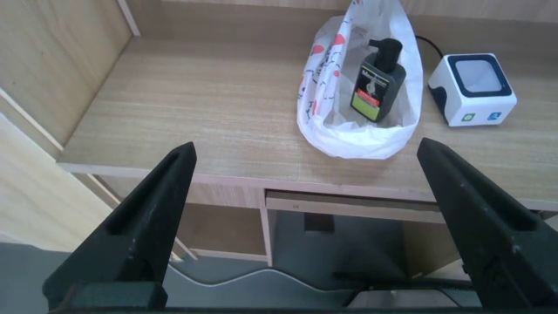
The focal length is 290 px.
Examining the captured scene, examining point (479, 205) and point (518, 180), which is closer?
point (479, 205)

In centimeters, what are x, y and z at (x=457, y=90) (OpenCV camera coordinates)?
(27.5, -11.2, 44.6)

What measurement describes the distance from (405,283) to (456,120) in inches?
27.84

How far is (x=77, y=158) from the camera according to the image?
1.401 feet

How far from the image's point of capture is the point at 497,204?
9.1 centimetres

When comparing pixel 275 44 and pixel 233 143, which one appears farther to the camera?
pixel 275 44

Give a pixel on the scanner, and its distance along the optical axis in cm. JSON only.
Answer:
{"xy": [471, 87], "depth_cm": 44.8}

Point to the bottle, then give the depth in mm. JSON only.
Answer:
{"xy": [380, 79], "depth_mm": 410}

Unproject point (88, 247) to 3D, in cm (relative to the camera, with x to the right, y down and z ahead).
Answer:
(-5.1, 2.3, 7.7)

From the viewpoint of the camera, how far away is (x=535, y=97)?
20.81 inches

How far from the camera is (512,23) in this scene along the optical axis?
65.5 centimetres

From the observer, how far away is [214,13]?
64.2 centimetres

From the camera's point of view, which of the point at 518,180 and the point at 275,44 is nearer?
the point at 518,180

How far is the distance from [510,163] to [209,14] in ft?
2.10

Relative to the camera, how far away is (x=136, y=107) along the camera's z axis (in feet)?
1.58

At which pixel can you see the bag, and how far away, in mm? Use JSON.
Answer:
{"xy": [318, 79], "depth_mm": 445}

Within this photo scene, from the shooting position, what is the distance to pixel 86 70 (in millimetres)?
475

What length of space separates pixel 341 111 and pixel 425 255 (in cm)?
65.4

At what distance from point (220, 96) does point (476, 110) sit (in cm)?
41.3

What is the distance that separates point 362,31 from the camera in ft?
1.86
